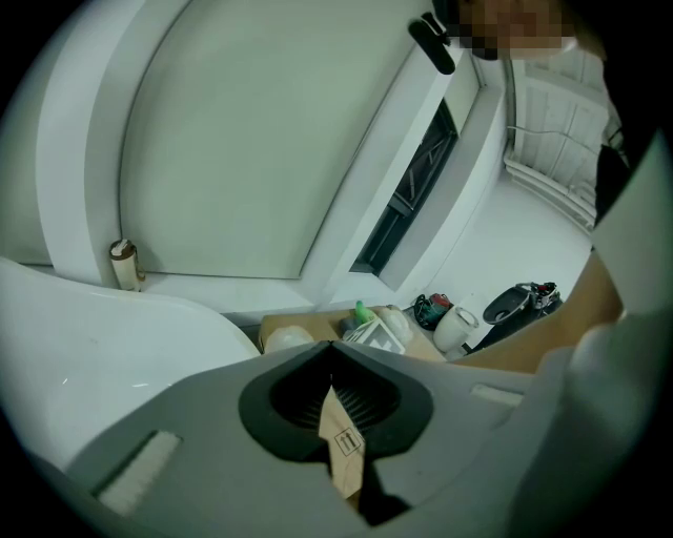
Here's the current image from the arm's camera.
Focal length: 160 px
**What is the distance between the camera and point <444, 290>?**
2.171 m

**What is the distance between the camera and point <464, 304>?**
1.859 m

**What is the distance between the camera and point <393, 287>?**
1.395 m

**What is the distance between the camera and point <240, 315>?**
0.557 m

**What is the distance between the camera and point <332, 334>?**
0.512 m

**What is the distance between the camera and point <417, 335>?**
0.746 m

